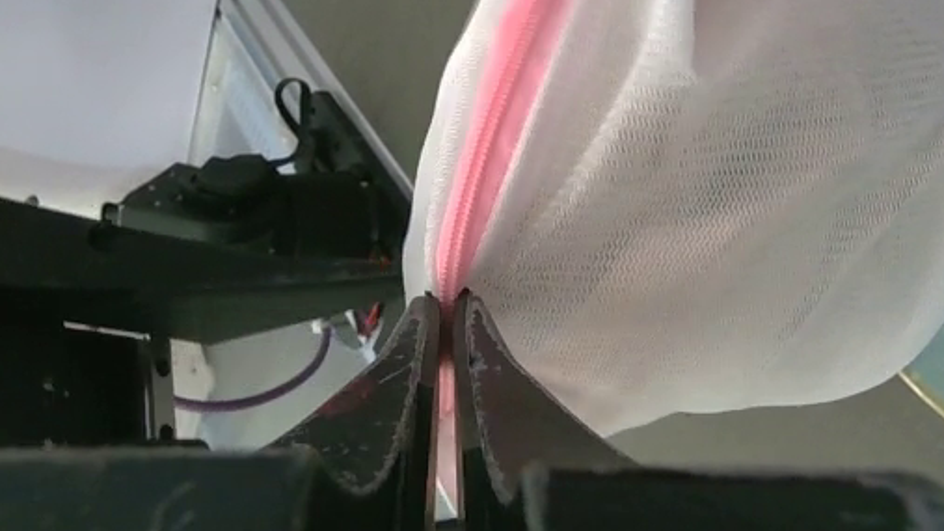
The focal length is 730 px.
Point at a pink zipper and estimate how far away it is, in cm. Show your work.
Pixel: (537, 13)
Edge pixels: (487, 63), (543, 84)
Size in the image = sqrt((543 - 487)^2 + (84 - 63)^2) = 60 px
Physical size ≈ 1.1 cm
Distance = focal length * physical size / size in the image = 730 * 1.1 / 60 = 13.4 cm
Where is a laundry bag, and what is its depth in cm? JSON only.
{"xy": [719, 148], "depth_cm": 13.8}
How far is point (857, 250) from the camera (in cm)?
15.4
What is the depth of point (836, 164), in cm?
14.4
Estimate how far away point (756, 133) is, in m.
0.139
